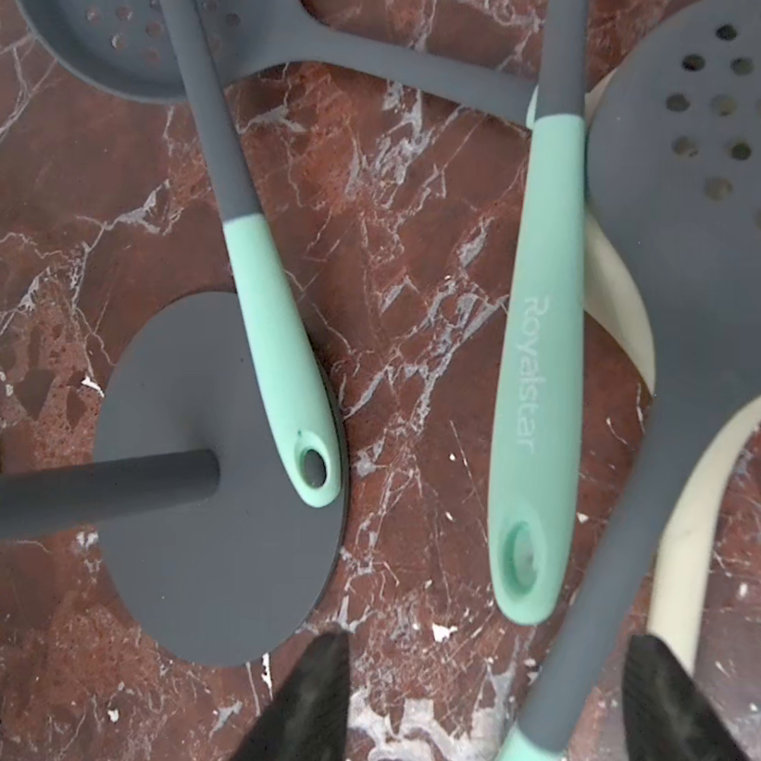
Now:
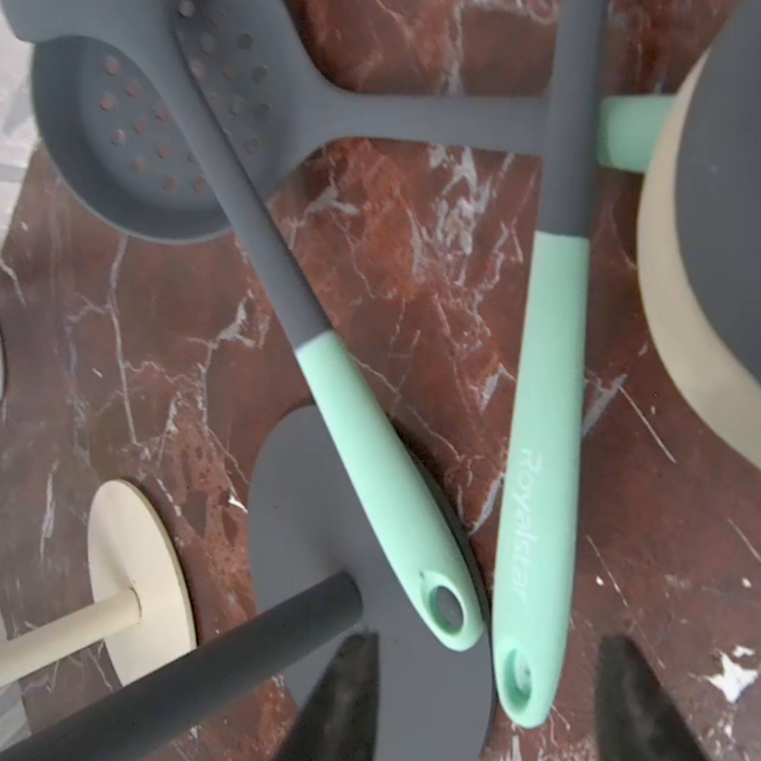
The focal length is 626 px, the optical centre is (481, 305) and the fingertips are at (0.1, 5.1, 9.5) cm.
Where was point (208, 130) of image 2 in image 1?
[188, 9]
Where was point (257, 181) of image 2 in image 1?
[219, 69]
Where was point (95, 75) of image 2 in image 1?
out of view
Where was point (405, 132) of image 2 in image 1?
[372, 68]
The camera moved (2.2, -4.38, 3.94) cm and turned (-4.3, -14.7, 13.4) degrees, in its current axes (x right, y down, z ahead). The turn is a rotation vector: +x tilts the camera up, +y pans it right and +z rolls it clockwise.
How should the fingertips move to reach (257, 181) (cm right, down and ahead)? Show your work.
Same point in image 1: (219, 69)
Lens distortion: small, but non-square pixels can throw off triangulation
Depth ≈ 22.2 cm
Right of the camera ≈ -7.9 cm
Down from the camera ≈ -4.1 cm
Offset = (right, down, depth) - fingertips = (-7.9, -4.1, 22.2) - (0.1, 5.1, 9.5) = (-8.0, -9.2, 12.7) cm
Between the fingers? no
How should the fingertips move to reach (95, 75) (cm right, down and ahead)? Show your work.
Same point in image 1: out of view, so can't triangulate
Depth ≈ 22.7 cm
Right of the camera ≈ -14.0 cm
Down from the camera ≈ -7.8 cm
Offset = (right, down, depth) - fingertips = (-14.0, -7.8, 22.7) - (0.1, 5.1, 9.5) = (-14.1, -12.9, 13.2) cm
Between the fingers? no
